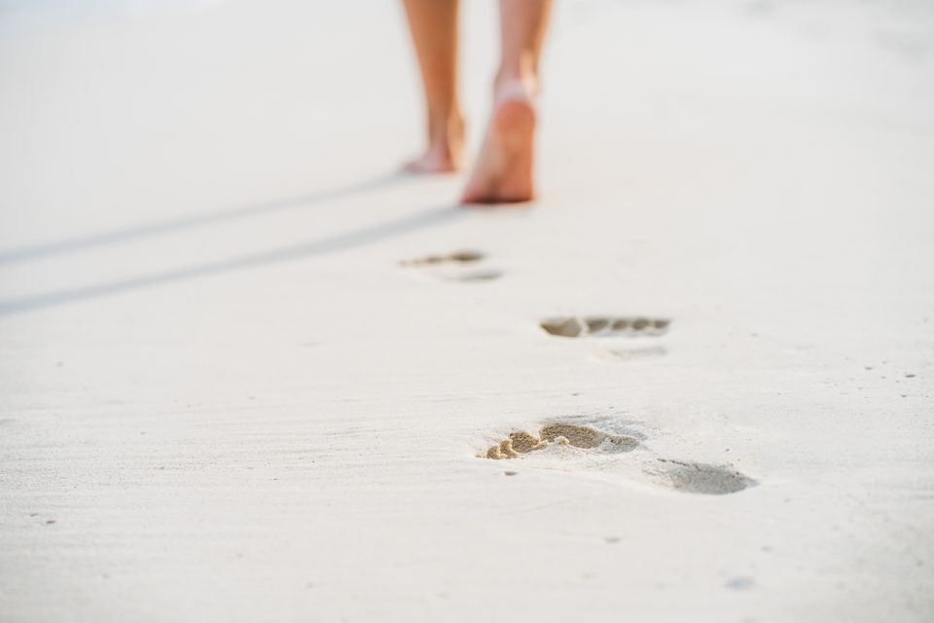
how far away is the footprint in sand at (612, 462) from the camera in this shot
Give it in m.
1.158 m
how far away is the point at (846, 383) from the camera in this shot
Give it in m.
1.254 m
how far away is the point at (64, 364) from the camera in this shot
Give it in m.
1.386 m
